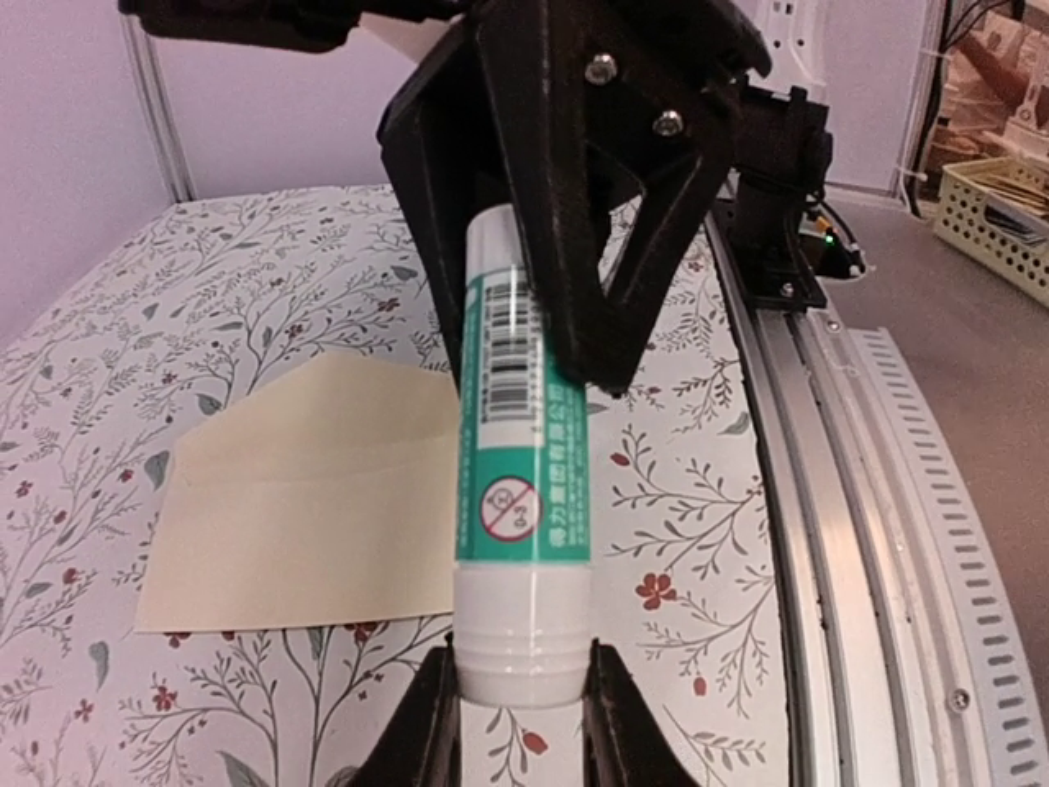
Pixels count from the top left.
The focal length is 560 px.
Prompt: Hey, how wide's the glue stick @ (x=522, y=632)?
Response: Around 21 millimeters, I'd say.

Prompt: In this image, which is closer: the cream envelope @ (x=307, y=515) or the glue stick @ (x=522, y=632)?
Response: The glue stick is in front.

